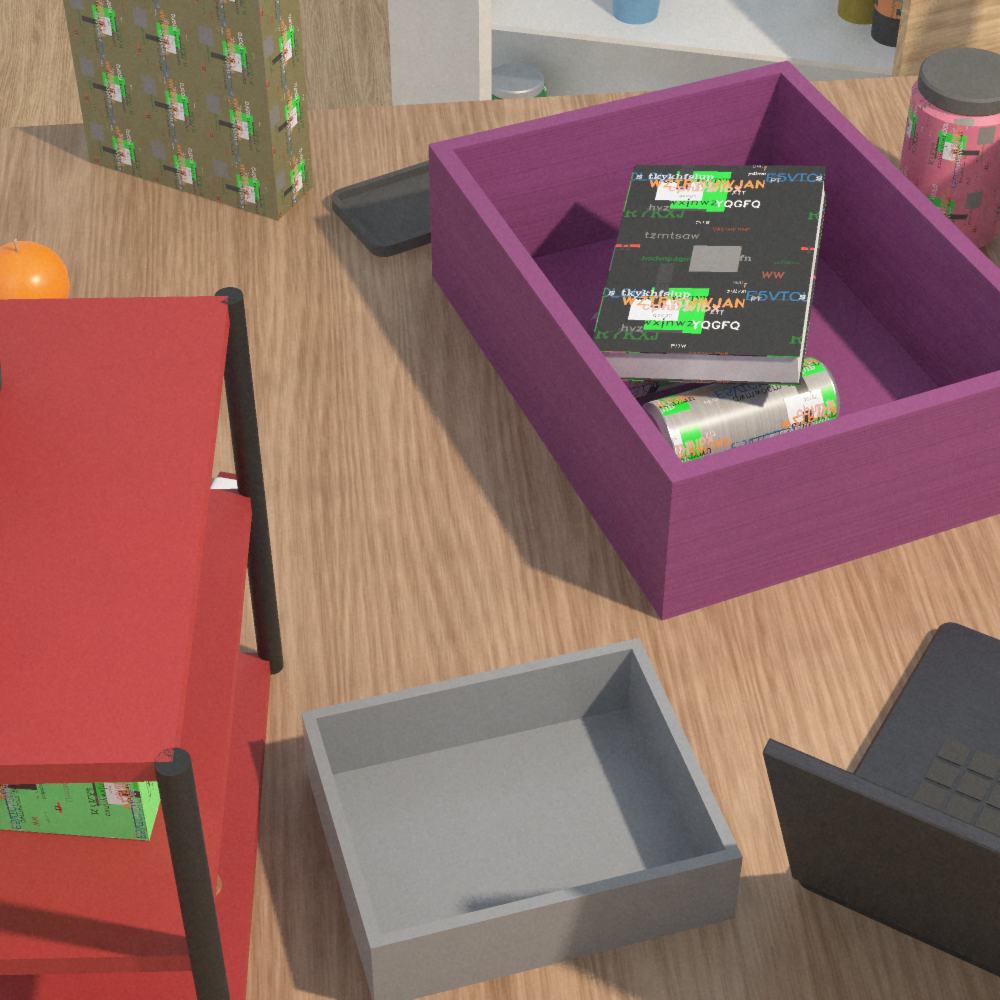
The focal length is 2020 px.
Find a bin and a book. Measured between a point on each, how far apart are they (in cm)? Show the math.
Bin: at (516, 820), depth ≈ 117.2 cm
Book: at (713, 274), depth ≈ 138.8 cm
Gap across the image ≈ 36.8 cm
Depth gap = 138.8 − 117.2 = 21.6 cm
Distance = √(gap across the image² + depth gap²) = √(36.8² + 21.6²) = 42.7 cm
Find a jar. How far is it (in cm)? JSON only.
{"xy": [957, 139], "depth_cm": 150.6}
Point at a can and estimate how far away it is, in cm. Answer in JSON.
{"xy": [743, 412], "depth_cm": 136.7}
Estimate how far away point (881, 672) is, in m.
1.260
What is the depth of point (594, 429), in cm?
131.3
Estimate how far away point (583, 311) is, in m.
1.524
